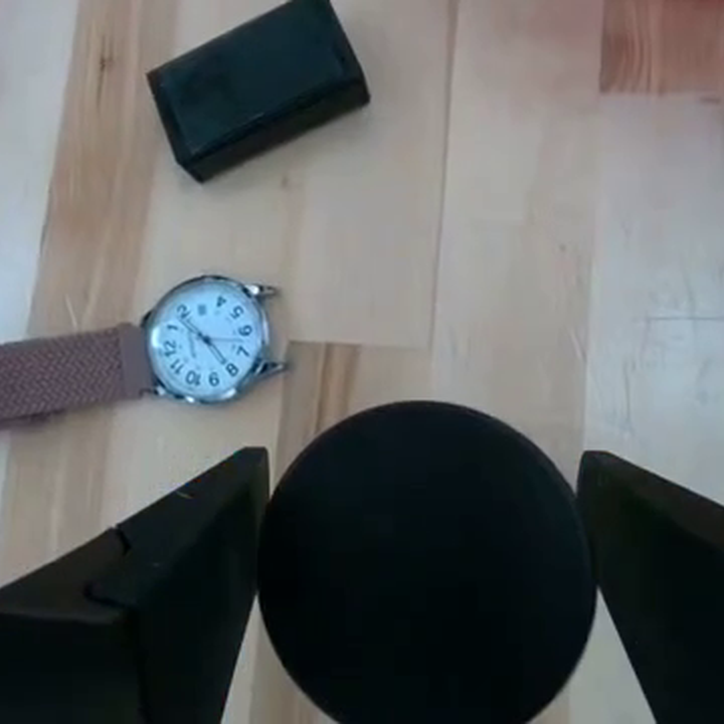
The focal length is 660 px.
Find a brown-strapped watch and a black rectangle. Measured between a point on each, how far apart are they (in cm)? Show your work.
Brown-strapped watch: at (190, 358), depth ≈ 19.3 cm
Black rectangle: at (270, 79), depth ≈ 19.5 cm
Difference across the image ≈ 8.7 cm
Depth difference = 19.5 − 19.3 = 0.2 cm
Total distance = √(difference across the image² + depth difference²) = √(8.7² + 0.2²) = 8.7 cm
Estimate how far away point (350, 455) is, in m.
0.093
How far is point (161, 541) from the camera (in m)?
0.071
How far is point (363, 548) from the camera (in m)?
0.090
